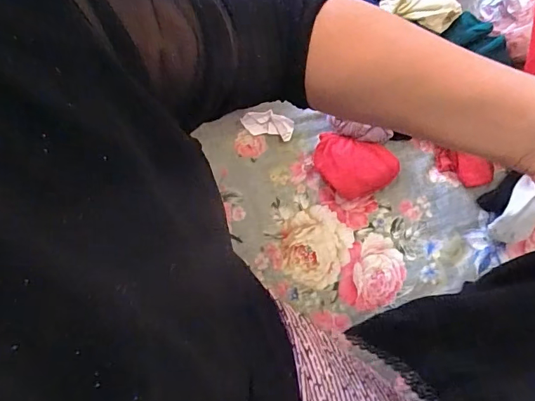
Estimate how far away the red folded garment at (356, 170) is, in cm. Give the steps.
Opposite edges: (313, 166), (400, 166)
True size ≈ 11.6 cm
Size in the image = 400 - 313 = 87 px
Focal length ≈ 440 px
Distance from the camera = focal length · true size / size in the image = 440 · 11.6 / 87 = 58.7 cm
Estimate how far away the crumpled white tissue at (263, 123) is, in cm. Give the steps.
Opposite edges: (240, 118), (293, 129)
True size ≈ 8.1 cm
Size in the image = √((293 - 240)² + (129 - 118)²) = 54 px
Distance from the camera = focal length · true size / size in the image = 440 · 8.1 / 54 = 66.0 cm
